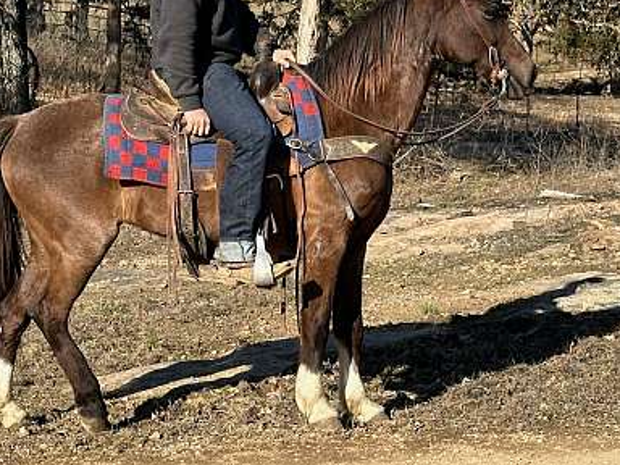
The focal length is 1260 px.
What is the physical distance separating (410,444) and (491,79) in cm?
214

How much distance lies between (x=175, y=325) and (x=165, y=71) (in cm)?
397

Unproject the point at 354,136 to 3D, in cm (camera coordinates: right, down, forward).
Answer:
(25, -55, 712)

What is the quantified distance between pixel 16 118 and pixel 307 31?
13.8 meters

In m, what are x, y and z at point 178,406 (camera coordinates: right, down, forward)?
(-0.81, 1.06, 7.72)

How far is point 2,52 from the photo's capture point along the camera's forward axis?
2344 centimetres

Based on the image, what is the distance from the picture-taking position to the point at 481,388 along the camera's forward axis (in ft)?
25.8

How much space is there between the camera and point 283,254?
721cm

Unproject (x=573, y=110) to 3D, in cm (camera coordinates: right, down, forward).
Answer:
(727, -336, 3462)

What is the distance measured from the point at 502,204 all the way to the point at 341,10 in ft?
23.1

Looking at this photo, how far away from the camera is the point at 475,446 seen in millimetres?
6858

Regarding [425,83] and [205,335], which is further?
[205,335]

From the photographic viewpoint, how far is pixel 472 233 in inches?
567

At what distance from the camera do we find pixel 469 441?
22.8ft

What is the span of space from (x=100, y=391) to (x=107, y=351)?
176 centimetres

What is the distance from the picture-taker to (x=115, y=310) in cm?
1104

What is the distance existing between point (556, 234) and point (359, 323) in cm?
650

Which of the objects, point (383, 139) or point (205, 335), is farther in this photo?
point (205, 335)

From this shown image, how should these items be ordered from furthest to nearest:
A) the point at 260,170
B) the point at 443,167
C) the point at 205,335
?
the point at 443,167
the point at 205,335
the point at 260,170

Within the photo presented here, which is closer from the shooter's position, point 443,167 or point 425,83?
point 425,83

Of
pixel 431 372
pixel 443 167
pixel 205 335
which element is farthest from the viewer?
pixel 443 167

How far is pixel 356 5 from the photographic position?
2160 centimetres

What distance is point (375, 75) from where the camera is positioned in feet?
23.8
